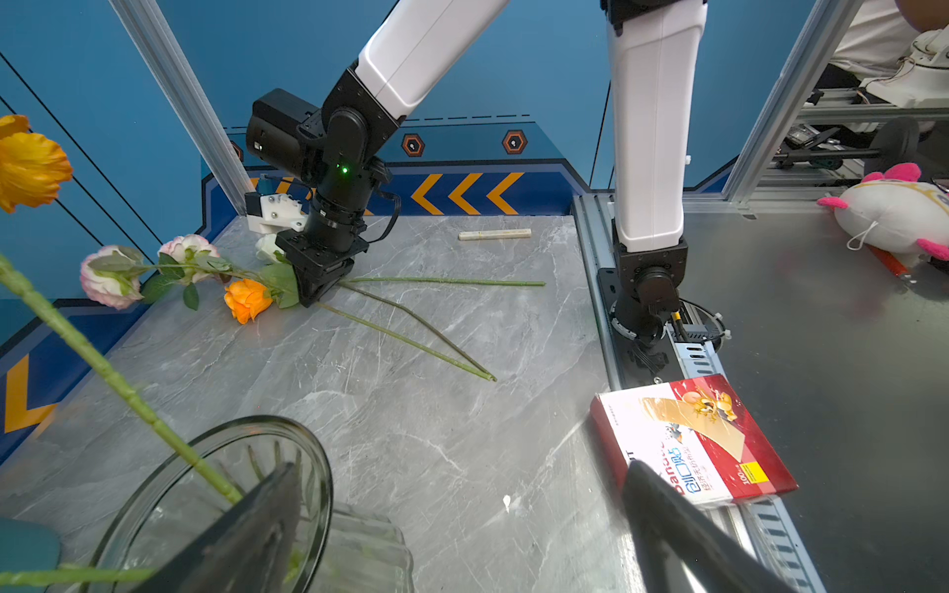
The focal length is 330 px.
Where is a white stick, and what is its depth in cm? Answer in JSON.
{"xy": [519, 233], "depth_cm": 60.5}
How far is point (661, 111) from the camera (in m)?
0.257
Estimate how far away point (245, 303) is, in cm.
49.0
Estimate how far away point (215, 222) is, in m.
0.710
